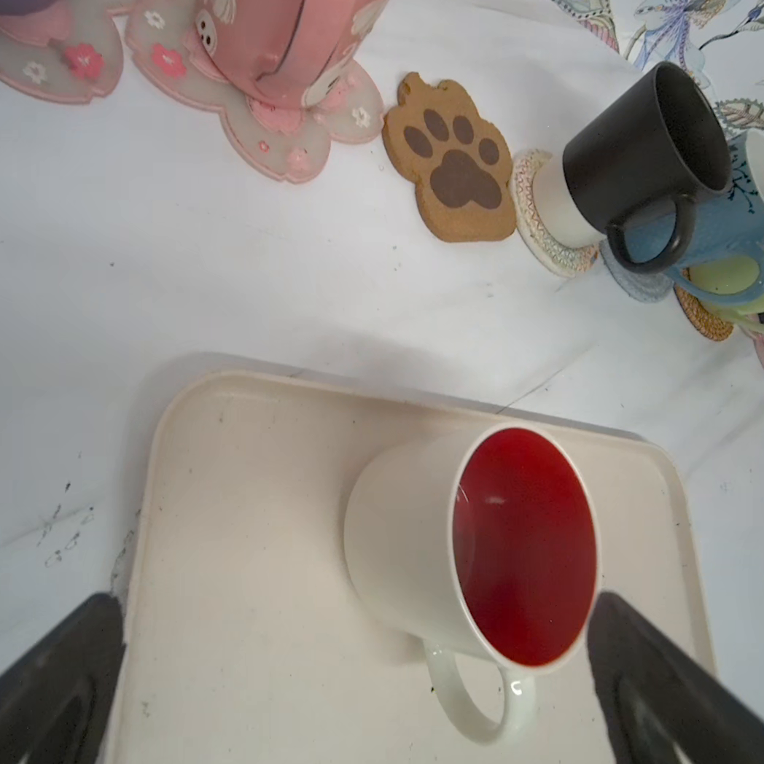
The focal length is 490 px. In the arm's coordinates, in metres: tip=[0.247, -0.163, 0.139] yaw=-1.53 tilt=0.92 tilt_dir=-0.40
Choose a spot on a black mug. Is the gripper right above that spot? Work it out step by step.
Black mug: at (646, 154)
Where the gripper would land: (195, 579)
Offset right in the picture ≈ 0.232 m
Offset up in the picture ≈ 0.220 m
Picture right, in the arm's axes = (cos(yaw), sin(yaw)) = (cos(-1.53), sin(-1.53)) = (0.041, -0.999)
Picture up, in the arm's axes = (-sin(yaw), cos(yaw)) = (0.999, 0.041)
Move = offset right × picture right + offset up × picture up = 0.232 × (0.041, -0.999) + 0.220 × (0.999, 0.041) = (0.229, -0.223) m
Goal = tip + move = (0.247, -0.163) + (0.229, -0.223) = (0.476, -0.386) m
Length of the move = √(0.229² + (-0.223)²) = 0.320 m
Lined up (within 0.02 m)? 0.320 ≥ 0.02, so no
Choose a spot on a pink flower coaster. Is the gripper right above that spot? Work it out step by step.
Pink flower coaster: at (53, 52)
Where the gripper would land: (195, 579)
Offset right in the picture ≈ -0.085 m
Offset up in the picture ≈ 0.214 m
Picture right, in the arm's axes = (cos(yaw), sin(yaw)) = (cos(-1.53), sin(-1.53)) = (0.041, -0.999)
Picture up, in the arm's axes = (-sin(yaw), cos(yaw)) = (0.999, 0.041)
Move = offset right × picture right + offset up × picture up = -0.085 × (0.041, -0.999) + 0.214 × (0.999, 0.041) = (0.210, 0.094) m
Goal = tip + move = (0.247, -0.163) + (0.210, 0.094) = (0.457, -0.069) m
Length of the move = √(0.210² + 0.094²) = 0.230 m
Lined up (within 0.02 m)? 0.230 ≥ 0.02, so no
